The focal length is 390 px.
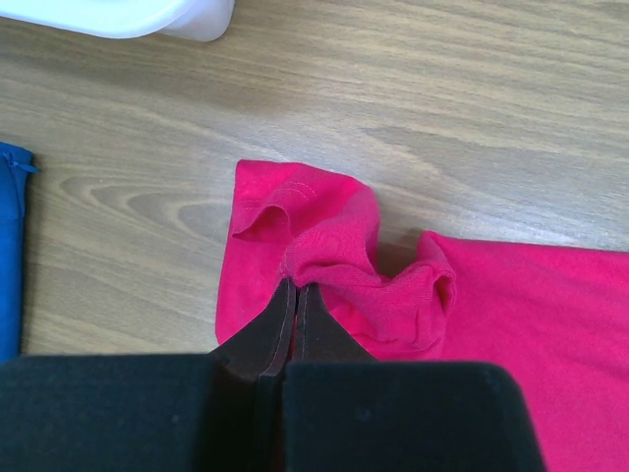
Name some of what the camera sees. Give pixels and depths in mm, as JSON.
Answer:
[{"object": "crimson t-shirt", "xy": [511, 316], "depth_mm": 222}]

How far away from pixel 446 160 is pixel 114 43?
8.78 inches

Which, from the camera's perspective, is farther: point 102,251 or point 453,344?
point 102,251

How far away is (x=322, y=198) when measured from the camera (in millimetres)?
225

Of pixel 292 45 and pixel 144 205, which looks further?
pixel 144 205

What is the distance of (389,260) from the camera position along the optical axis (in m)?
0.233

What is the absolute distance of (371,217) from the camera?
0.690 feet

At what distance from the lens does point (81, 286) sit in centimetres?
26.3

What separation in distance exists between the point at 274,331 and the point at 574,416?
222mm

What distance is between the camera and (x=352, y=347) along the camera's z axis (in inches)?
3.27

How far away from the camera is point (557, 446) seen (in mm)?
226

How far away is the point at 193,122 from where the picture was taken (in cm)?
24.3

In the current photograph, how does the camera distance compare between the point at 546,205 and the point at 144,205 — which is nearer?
the point at 546,205

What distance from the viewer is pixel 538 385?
22.5 cm

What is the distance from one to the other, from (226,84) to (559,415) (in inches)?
11.13

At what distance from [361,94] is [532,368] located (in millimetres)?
190

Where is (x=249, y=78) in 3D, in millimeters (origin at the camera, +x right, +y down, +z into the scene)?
(-42, -100, 236)

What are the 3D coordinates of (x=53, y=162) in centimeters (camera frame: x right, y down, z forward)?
(-17.9, -5.3, 25.9)
